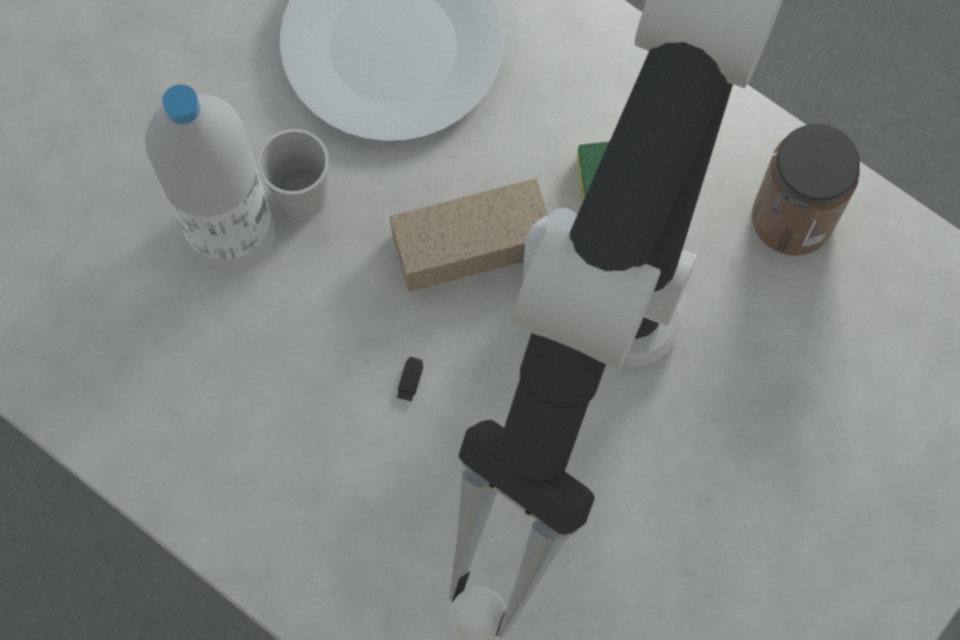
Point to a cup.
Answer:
(296, 171)

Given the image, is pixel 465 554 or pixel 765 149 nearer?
pixel 465 554

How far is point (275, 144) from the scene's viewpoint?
1.70m

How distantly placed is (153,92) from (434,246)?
0.35 m

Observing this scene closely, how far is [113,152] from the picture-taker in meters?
1.79

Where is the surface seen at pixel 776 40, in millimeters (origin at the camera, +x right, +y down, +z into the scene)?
(443, -418, 2605)

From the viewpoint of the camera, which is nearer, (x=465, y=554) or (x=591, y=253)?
(x=591, y=253)

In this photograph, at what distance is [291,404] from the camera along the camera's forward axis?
5.595ft

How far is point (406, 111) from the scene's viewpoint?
1.79m

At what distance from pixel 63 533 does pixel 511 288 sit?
93.4cm

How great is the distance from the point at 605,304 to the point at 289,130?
667 millimetres

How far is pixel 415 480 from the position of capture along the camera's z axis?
66.20 inches

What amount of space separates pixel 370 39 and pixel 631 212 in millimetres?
778

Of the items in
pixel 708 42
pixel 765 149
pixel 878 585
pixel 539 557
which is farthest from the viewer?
pixel 765 149

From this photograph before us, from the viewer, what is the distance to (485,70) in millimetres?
1795

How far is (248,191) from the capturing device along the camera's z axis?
160.3 centimetres

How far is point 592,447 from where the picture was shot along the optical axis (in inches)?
66.57

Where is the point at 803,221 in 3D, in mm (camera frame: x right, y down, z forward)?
(307, -94, 1656)

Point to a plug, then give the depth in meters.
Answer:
[410,378], 1.705 meters
